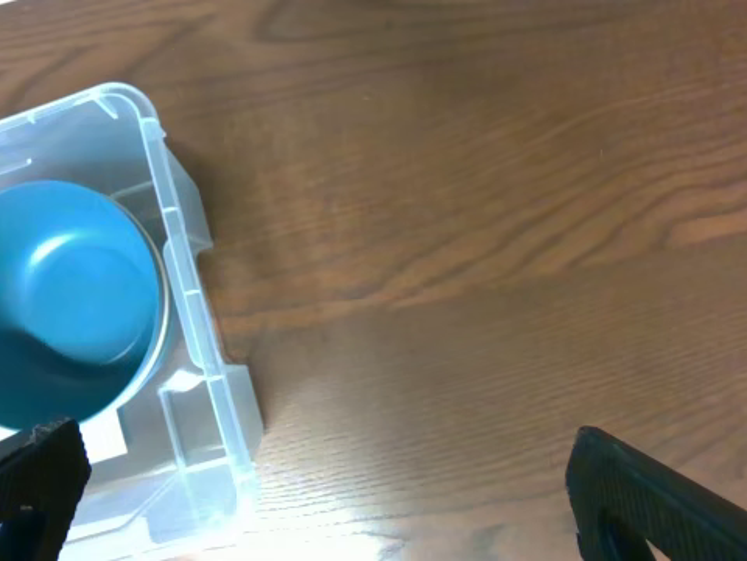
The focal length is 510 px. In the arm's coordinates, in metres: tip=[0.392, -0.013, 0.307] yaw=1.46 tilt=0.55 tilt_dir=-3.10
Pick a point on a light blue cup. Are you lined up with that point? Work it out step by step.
Light blue cup: pixel (45, 290)
Where the gripper would land: (357, 366)
Offset right in the image ≈ -0.243 m
Offset up in the image ≈ 0.058 m
Image right, in the arm's axes = (cos(yaw), sin(yaw)) = (cos(1.46), sin(1.46)) = (0.111, 0.994)
Image up, in the arm's axes = (-sin(yaw), cos(yaw)) = (-0.994, 0.111)
Move = offset right × image right + offset up × image up = -0.243 × (0.111, 0.994) + 0.058 × (-0.994, 0.111) = (-0.085, -0.235) m
New position = tip + move = (0.392, -0.013) + (-0.085, -0.235) = (0.307, -0.248) m
Distance to move = √((-0.085)² + (-0.235)²) = 0.250 m
Lined up (within 0.02 m)? 0.250 ≥ 0.02, so no
